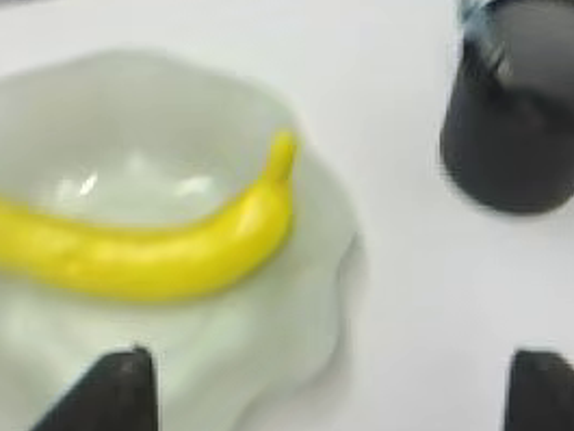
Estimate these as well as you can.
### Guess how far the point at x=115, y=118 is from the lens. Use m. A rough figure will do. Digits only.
0.54

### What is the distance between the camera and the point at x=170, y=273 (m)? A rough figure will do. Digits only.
0.50

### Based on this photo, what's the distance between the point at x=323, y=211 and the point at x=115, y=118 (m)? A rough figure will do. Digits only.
0.12

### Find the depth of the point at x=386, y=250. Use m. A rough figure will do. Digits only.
0.54

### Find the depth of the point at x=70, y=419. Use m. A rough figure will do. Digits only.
0.10

